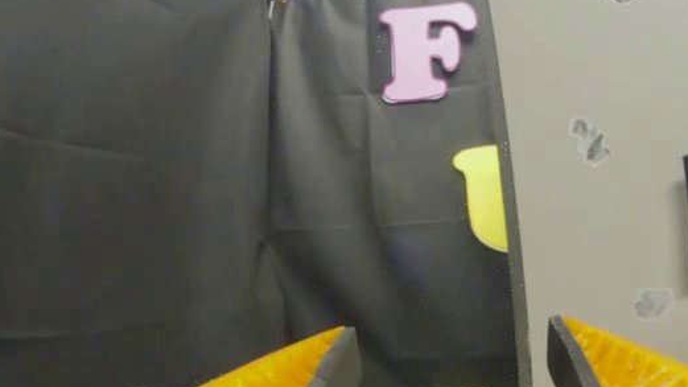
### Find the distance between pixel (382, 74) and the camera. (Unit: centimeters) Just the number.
120.7

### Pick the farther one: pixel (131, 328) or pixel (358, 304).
pixel (358, 304)

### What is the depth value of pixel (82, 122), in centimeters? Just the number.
77.7

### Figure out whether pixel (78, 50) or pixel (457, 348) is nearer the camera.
pixel (78, 50)

